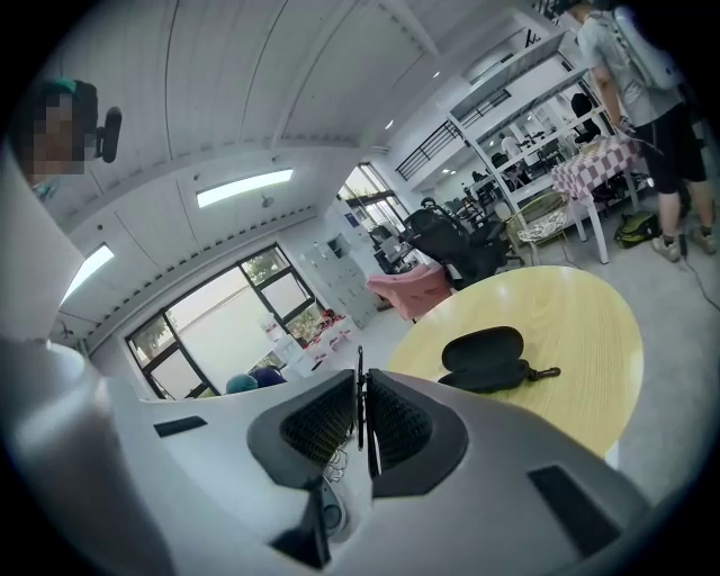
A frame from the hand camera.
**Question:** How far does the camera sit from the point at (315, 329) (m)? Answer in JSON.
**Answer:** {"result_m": 3.41}

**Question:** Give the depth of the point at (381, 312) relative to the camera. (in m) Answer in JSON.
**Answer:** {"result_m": 3.43}

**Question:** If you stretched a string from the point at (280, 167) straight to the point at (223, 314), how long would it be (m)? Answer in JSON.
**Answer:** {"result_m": 2.64}

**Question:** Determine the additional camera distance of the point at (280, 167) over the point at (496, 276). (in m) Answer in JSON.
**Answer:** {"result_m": 1.51}

